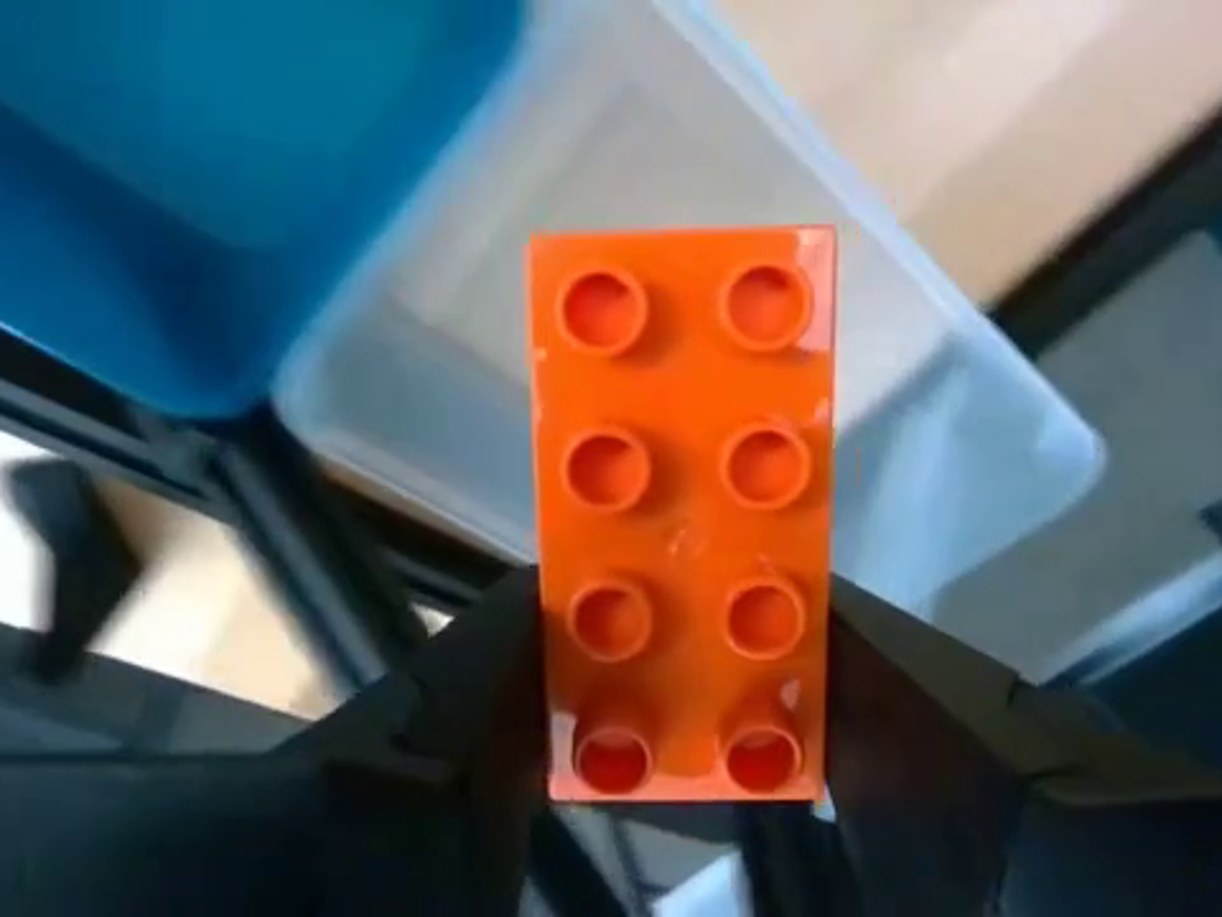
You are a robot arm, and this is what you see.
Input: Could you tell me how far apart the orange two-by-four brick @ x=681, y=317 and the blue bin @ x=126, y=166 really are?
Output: Around 8 inches.
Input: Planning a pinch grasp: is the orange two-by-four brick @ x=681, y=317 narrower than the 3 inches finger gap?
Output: Yes.
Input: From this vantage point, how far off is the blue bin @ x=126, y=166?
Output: Around 8 inches.
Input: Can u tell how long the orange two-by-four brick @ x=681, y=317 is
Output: Around 2 inches.
